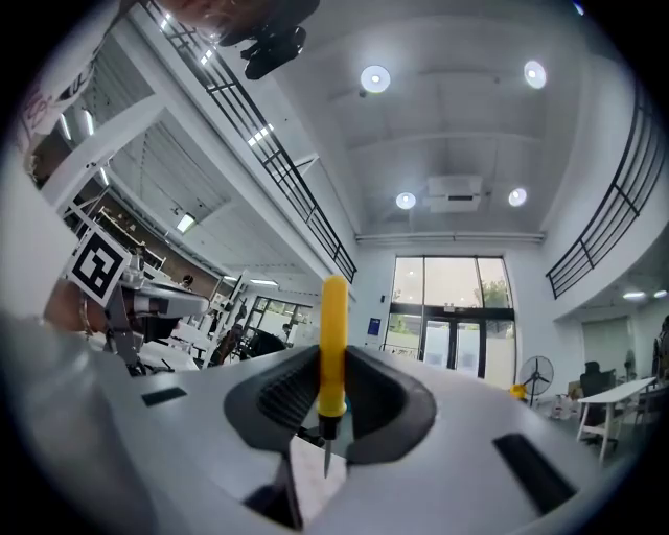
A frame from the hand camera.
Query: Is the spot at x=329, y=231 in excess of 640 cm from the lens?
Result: Nope.
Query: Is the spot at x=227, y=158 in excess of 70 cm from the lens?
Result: Yep.
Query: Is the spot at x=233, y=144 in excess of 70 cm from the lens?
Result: Yep.
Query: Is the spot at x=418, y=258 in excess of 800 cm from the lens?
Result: Nope.
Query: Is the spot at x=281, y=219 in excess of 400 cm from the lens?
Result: Nope.
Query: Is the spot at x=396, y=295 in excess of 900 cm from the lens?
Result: Nope.
